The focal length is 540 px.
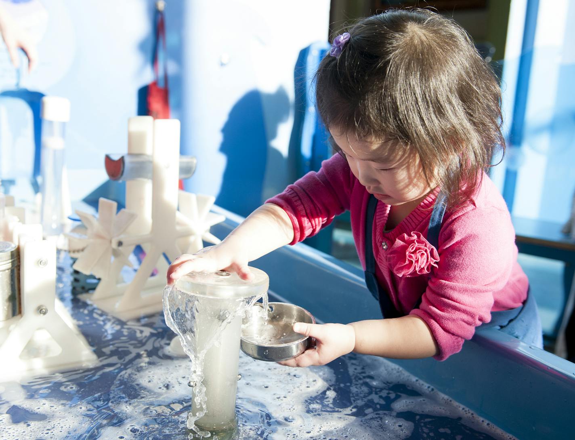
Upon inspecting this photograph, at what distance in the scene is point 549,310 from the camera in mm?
2256

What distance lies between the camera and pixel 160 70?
5.38ft

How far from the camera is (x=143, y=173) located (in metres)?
1.11

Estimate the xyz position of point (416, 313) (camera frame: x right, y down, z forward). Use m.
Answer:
(0.18, 0.13, 0.77)

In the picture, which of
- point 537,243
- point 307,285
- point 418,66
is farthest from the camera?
point 537,243

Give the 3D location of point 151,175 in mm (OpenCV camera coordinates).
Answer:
(-282, -93, 1120)

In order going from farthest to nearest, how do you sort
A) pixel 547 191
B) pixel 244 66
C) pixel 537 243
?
pixel 547 191
pixel 537 243
pixel 244 66

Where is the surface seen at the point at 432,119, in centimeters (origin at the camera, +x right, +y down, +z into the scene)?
(18, -13, 68)

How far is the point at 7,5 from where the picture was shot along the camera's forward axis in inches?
55.9

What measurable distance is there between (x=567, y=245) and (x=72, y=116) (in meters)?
1.70

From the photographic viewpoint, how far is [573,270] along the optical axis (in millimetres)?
1967

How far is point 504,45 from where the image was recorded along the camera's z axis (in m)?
2.78

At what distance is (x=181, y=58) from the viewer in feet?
5.24

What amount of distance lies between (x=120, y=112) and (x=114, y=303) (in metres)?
0.77

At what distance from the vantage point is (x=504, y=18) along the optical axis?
2.77m

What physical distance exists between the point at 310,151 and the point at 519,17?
118cm

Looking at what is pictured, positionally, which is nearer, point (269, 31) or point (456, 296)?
point (456, 296)

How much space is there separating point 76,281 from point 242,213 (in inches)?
25.7

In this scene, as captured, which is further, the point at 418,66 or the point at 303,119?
the point at 303,119

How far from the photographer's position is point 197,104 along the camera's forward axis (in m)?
1.58

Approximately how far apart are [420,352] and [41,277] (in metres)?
0.57

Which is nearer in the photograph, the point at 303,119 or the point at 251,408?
the point at 251,408

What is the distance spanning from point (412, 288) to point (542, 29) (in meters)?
1.81
